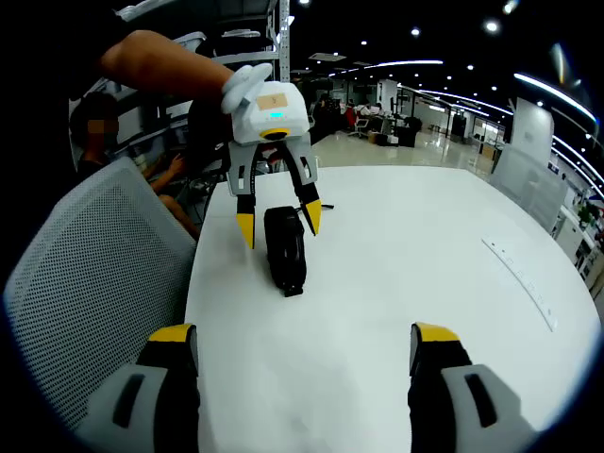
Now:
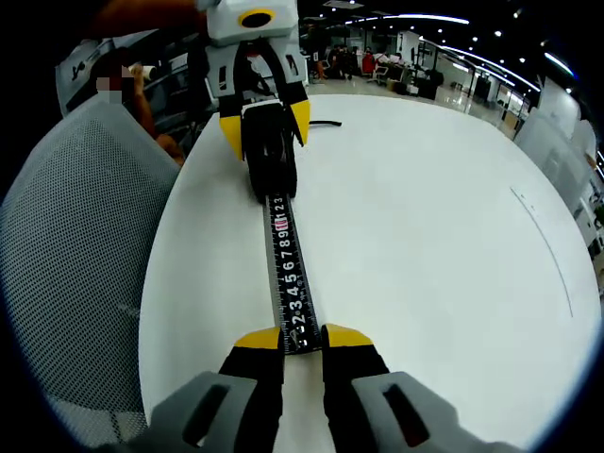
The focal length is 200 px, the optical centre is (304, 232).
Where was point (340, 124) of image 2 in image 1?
[335, 207]
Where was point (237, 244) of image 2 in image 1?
[265, 325]
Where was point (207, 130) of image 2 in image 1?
[213, 203]
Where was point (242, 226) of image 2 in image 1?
[266, 309]
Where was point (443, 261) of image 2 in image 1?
[424, 322]
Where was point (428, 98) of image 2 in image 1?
[408, 147]
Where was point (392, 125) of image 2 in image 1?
[379, 200]
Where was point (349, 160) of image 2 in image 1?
[346, 245]
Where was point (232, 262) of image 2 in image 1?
[264, 339]
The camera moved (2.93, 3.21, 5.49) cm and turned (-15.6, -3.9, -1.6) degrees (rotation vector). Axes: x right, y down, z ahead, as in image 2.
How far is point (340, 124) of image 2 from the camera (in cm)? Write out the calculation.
Same point in image 1: (335, 207)
Lens distortion: too large to triangulate
Depth ≈ 30.9 cm
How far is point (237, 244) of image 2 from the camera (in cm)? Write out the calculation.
Same point in image 1: (265, 325)
Lens distortion: too large to triangulate
Depth ≈ 17.0 cm
